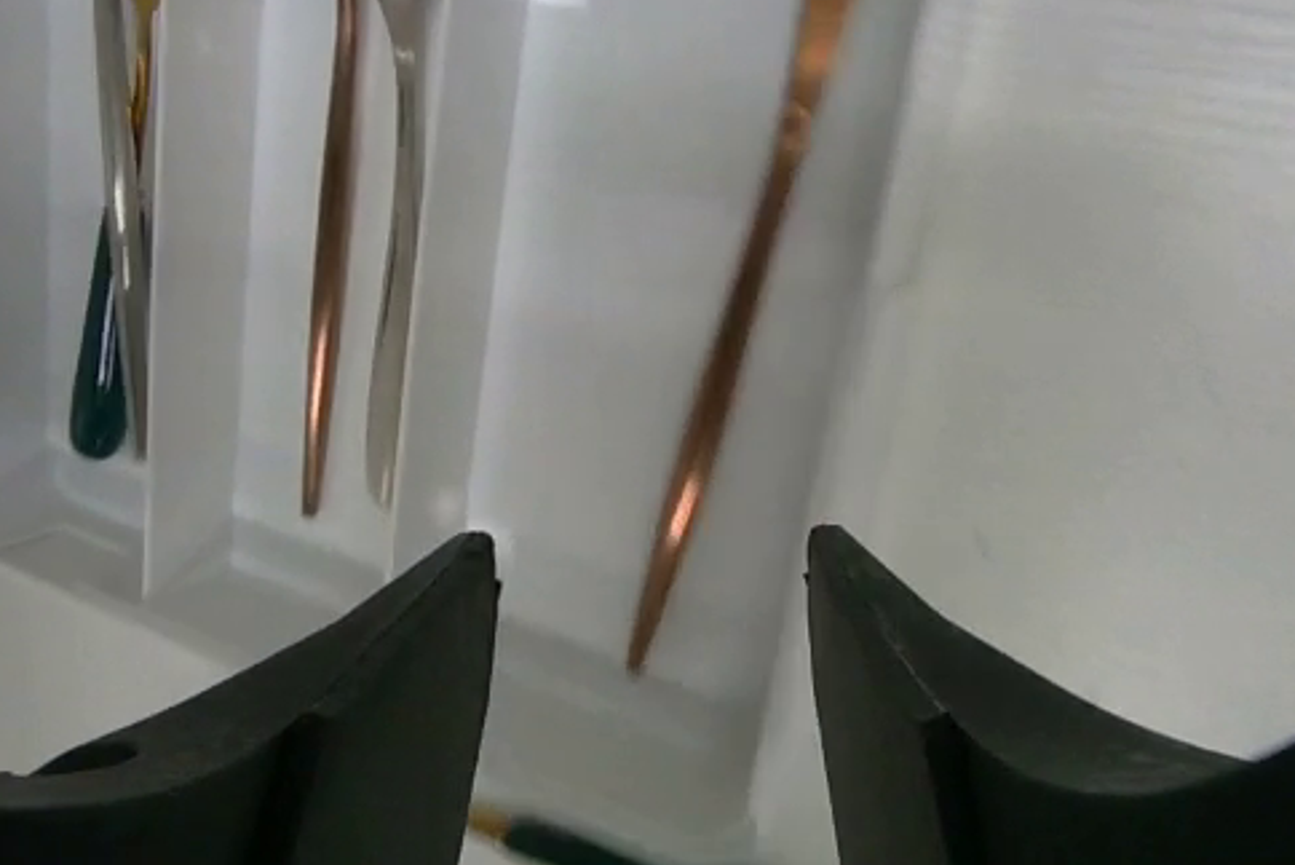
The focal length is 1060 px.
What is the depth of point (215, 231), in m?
0.294
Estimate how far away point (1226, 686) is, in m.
0.228
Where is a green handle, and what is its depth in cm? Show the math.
Location: (97, 395)
Opposite edges: (98, 226), (98, 456)
Size in the image = 456 - 226 = 230 px
True size ≈ 7.2 cm
Distance from the camera = focal length · true size / size in the image = 1060 · 7.2 / 230 = 33.2 cm
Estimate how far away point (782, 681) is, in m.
0.262
